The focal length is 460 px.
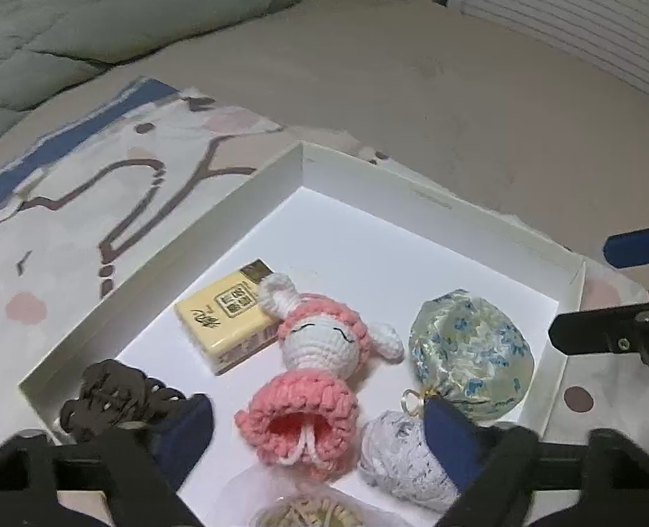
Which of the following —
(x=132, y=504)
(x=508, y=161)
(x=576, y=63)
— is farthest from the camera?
(x=576, y=63)

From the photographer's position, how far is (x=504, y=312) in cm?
35.1

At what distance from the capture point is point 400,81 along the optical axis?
671mm

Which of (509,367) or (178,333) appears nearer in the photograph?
(509,367)

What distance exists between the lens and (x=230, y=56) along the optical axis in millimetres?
713

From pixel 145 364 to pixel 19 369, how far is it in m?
0.107

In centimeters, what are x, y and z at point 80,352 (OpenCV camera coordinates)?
(-16.2, 5.7, 27.2)

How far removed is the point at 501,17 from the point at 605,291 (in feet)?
2.774

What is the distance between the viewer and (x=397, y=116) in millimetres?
597

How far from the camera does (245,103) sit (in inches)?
23.45

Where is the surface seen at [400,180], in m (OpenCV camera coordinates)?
(0.064, -0.071, 0.388)

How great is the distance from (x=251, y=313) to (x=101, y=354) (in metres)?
0.110

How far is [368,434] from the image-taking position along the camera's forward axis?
242 mm

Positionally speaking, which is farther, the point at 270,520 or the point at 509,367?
the point at 509,367

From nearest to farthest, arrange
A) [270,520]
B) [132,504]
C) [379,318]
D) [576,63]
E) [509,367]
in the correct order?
[132,504] → [270,520] → [509,367] → [379,318] → [576,63]

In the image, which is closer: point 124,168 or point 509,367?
point 509,367

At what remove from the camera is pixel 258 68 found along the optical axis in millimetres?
683

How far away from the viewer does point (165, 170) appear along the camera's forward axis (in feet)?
1.488

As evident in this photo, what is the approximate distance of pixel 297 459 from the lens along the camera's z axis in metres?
0.233

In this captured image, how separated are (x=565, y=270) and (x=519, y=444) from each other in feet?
0.964

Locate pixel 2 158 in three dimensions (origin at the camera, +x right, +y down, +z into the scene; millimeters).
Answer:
(-427, -148, 496)

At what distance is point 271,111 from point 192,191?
0.211 meters

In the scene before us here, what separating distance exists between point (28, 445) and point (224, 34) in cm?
86.0
